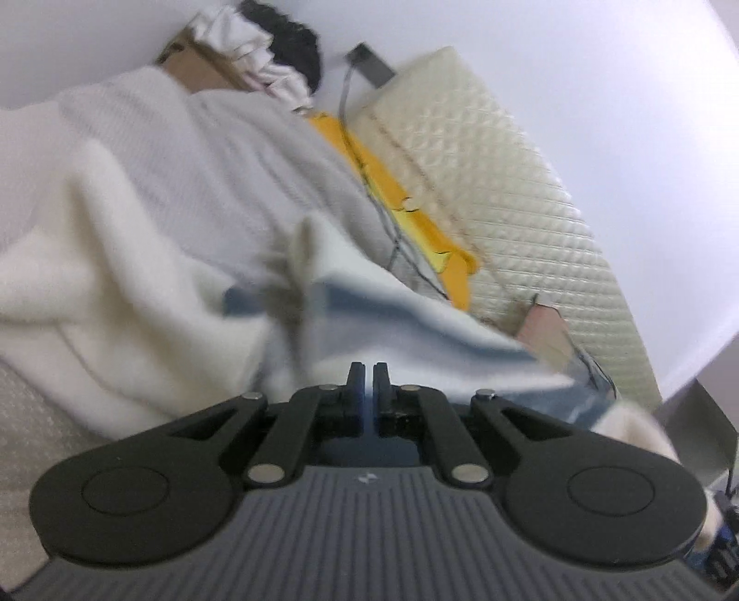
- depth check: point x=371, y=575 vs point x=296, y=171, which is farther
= point x=296, y=171
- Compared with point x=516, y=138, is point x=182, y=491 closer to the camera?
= yep
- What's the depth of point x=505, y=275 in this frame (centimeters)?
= 105.6
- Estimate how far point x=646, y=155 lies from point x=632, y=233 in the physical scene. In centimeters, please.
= 31.1
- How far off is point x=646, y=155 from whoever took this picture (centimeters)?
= 88.9
